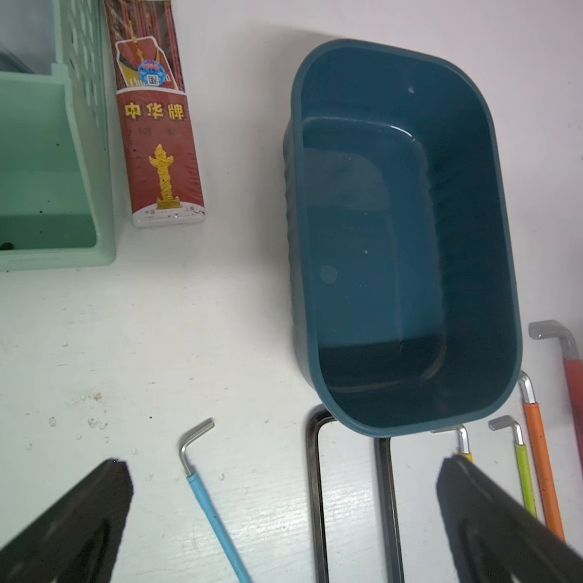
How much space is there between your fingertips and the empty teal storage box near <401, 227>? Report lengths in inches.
roughly 9.6 inches
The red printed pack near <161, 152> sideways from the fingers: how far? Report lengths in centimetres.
About 8.6 centimetres left.
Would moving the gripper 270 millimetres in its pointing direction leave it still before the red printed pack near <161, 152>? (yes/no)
no
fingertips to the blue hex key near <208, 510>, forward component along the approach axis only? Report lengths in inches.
2.8 inches ahead.
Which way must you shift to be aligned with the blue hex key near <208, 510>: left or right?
For the blue hex key near <208, 510>, it's left.
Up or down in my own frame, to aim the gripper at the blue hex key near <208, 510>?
You'd move down.
